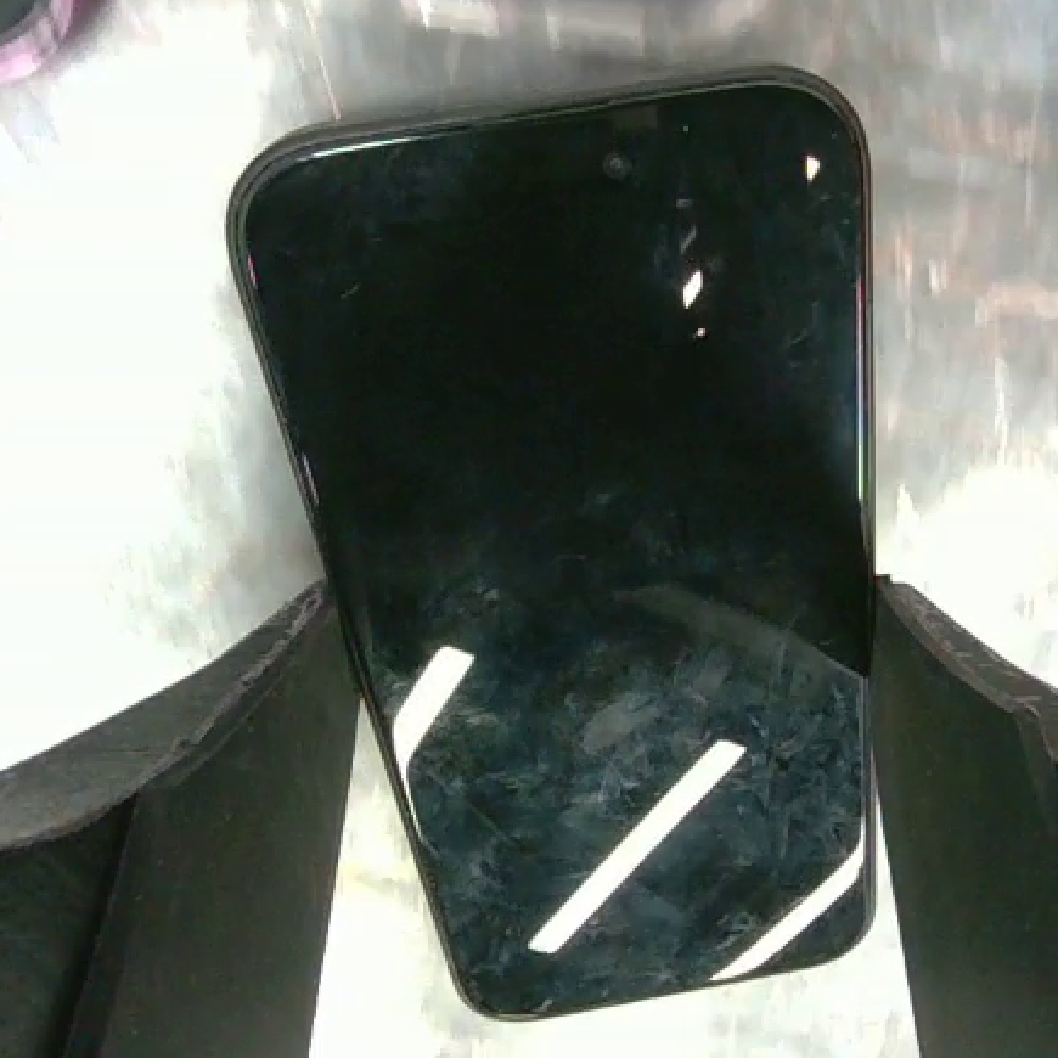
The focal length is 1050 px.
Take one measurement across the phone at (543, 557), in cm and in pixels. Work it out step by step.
Actual span ≈ 7.0 cm
Edges: (332, 586), (867, 513)
Span in the image = sqrt((867 - 332)^2 + (586 - 513)^2) = 540 px
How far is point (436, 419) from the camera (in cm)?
12.6
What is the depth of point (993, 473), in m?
0.164
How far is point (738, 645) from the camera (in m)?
0.145
